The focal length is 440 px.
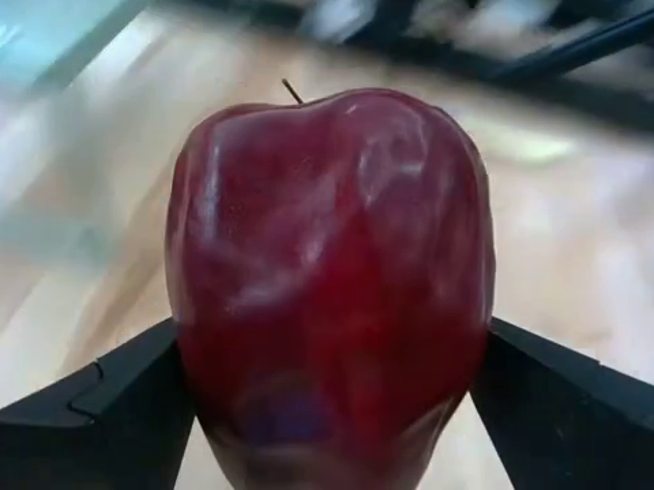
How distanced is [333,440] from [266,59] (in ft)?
1.344

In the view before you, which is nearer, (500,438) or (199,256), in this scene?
(199,256)

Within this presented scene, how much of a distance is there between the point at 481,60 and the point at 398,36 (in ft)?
0.289

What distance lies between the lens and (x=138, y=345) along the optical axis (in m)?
0.080

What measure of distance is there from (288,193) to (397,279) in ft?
0.068

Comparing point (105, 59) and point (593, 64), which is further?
point (593, 64)

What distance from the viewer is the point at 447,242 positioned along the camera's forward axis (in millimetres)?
71

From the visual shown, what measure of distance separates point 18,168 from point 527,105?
46.1cm

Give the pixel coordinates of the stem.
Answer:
(290, 90)

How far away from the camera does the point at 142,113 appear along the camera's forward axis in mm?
338

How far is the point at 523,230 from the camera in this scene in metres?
0.354

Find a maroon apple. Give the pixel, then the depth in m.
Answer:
(333, 272), 0.064 m

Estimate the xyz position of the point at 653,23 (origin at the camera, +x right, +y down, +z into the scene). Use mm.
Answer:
(283, -193, 405)

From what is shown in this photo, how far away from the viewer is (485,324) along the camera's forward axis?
0.085 meters

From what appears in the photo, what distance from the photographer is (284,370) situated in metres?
0.066

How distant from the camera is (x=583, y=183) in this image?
16.09 inches

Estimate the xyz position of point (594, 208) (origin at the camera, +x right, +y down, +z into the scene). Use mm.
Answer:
(226, -31, 389)

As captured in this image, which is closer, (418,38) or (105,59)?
(105,59)

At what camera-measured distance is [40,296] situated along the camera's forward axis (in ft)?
0.773
